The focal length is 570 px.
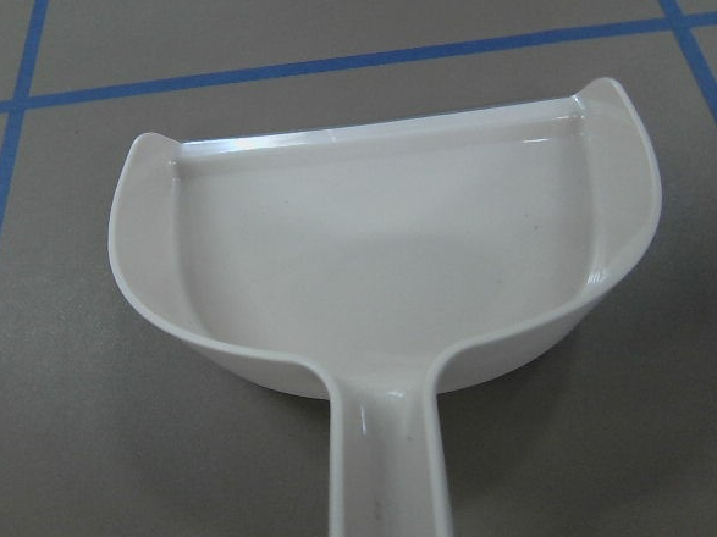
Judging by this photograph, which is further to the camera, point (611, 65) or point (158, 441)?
point (611, 65)

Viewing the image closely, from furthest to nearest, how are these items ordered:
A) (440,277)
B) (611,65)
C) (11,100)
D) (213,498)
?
(11,100)
(611,65)
(440,277)
(213,498)

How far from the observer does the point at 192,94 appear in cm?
33.4

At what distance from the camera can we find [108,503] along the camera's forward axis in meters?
0.236

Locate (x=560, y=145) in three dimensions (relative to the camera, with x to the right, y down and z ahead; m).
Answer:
(0.099, -0.060, 0.283)

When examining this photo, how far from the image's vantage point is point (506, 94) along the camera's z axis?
12.39 inches

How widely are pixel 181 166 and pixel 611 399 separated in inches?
9.16

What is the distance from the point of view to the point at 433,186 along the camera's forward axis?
0.282 metres

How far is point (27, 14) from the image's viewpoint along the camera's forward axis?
0.377 metres

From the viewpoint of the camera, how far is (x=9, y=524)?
9.24 inches

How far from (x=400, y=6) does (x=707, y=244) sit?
0.220 m

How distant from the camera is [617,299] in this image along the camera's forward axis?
0.845 ft

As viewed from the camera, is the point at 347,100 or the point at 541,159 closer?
the point at 541,159

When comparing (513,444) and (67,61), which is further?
(67,61)

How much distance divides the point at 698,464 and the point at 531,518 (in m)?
0.069

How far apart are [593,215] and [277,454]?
0.177 metres

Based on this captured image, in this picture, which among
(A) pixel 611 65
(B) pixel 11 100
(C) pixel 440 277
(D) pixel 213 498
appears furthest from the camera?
(B) pixel 11 100

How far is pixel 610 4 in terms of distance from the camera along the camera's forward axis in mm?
338

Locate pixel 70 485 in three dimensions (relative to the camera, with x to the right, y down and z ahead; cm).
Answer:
(-12.4, 9.3, 24.0)

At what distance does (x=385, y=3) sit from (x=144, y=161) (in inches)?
7.18

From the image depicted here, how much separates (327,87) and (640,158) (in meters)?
0.171

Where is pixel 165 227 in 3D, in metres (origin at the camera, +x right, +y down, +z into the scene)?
(-0.093, -0.020, 0.274)

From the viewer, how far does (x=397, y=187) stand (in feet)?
0.931
